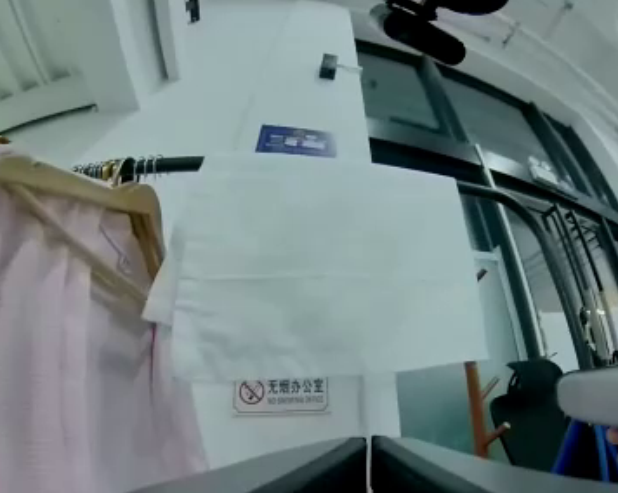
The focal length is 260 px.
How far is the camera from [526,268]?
48.02 inches

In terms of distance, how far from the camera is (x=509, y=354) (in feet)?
3.369

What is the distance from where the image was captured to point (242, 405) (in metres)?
0.593

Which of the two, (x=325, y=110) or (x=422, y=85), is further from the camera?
(x=422, y=85)

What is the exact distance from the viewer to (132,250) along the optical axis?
36.1 centimetres

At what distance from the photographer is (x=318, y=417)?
1.914 feet

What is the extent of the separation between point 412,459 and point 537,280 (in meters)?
1.864

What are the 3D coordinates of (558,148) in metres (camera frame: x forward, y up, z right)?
(2.341, 1.396, 2.871)

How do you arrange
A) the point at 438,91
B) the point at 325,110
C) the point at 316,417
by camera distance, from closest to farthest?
the point at 316,417 < the point at 325,110 < the point at 438,91

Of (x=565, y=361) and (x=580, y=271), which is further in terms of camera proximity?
(x=580, y=271)

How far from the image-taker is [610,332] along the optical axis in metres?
1.061

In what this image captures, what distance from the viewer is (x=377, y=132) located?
1.538m

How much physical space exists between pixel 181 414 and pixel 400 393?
0.830 metres

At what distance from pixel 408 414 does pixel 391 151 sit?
57.32 inches

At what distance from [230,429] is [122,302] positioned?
1.473 feet

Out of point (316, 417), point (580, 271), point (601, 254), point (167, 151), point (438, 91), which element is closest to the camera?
point (316, 417)

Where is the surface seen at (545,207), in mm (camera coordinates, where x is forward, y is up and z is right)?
(1596, 416, 1811)

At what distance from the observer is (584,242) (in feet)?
4.646

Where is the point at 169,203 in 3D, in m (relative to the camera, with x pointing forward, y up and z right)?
(0.844, 0.146, -0.445)

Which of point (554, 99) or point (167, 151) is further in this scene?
point (554, 99)

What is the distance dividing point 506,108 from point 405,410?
3674 mm

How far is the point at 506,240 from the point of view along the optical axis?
1.333m

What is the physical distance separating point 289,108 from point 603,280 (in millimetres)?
2577
